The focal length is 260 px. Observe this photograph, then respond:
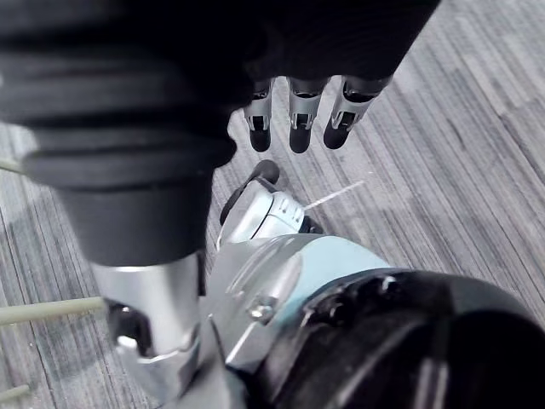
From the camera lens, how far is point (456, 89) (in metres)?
0.58

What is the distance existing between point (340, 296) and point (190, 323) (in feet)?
0.15

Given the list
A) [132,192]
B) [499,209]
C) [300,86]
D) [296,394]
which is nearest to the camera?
[132,192]

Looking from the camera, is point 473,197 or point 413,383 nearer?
point 413,383

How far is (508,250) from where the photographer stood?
0.52 metres

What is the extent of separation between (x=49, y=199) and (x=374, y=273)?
0.89 m

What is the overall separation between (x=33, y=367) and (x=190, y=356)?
35.03 inches

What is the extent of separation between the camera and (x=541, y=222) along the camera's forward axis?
0.52 meters

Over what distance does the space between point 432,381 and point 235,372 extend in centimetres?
5.4

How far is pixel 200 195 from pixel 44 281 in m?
0.86

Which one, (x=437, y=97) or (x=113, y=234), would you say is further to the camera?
(x=437, y=97)

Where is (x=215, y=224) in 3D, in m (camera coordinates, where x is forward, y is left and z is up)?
(0.636, 0.122, -0.027)

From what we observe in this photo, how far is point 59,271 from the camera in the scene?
0.67 meters

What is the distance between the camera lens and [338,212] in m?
0.59

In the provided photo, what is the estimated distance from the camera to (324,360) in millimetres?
71

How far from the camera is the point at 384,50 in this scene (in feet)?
0.24

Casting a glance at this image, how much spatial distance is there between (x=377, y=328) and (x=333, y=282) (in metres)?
0.02

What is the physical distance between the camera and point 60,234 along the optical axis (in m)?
0.69

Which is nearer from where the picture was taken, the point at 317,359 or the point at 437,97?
the point at 317,359

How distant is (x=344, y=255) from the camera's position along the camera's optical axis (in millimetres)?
102

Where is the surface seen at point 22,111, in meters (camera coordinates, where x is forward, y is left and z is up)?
(0.040, 0.038, 0.016)

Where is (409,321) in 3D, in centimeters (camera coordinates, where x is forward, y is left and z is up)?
(6.8, -3.8, -2.9)

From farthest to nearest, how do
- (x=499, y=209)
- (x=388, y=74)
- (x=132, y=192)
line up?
(x=499, y=209), (x=388, y=74), (x=132, y=192)
